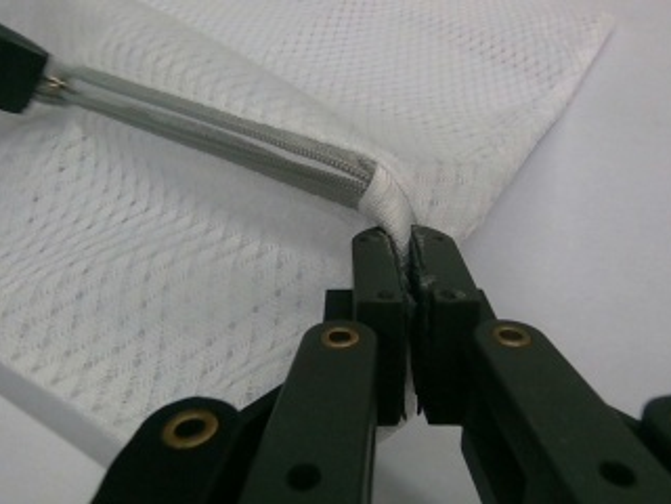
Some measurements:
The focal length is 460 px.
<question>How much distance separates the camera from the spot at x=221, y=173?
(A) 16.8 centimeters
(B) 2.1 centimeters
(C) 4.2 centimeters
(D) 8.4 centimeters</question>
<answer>(A) 16.8 centimeters</answer>
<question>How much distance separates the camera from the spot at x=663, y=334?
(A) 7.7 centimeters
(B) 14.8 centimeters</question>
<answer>(B) 14.8 centimeters</answer>
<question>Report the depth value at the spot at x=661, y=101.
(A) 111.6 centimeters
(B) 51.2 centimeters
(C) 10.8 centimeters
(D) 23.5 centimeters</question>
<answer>(D) 23.5 centimeters</answer>
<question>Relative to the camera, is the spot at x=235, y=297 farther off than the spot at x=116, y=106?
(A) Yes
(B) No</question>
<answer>(B) No</answer>
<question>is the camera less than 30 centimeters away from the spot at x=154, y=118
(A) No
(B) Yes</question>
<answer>(B) Yes</answer>
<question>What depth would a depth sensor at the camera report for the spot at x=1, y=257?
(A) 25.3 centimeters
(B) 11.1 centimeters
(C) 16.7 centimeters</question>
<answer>(C) 16.7 centimeters</answer>
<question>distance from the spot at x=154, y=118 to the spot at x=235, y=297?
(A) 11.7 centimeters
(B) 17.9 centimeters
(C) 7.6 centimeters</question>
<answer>(C) 7.6 centimeters</answer>
